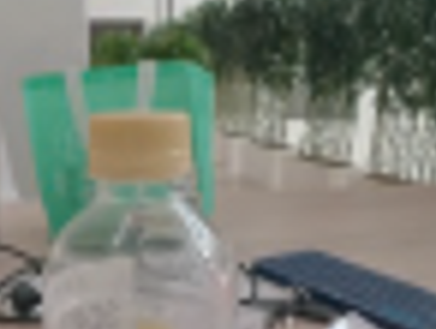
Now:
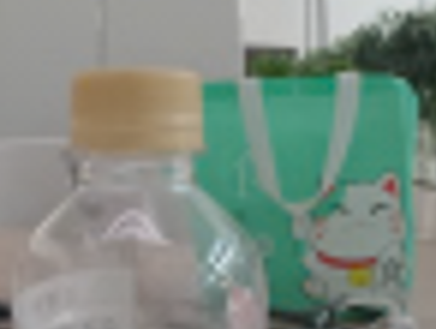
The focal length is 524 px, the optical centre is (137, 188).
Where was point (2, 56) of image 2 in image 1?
out of view
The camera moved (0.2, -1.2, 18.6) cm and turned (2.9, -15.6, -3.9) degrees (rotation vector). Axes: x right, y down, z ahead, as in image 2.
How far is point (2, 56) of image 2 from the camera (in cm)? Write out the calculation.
Match in image 1: out of view, so can't triangulate
Estimated depth ≈ 299.5 cm
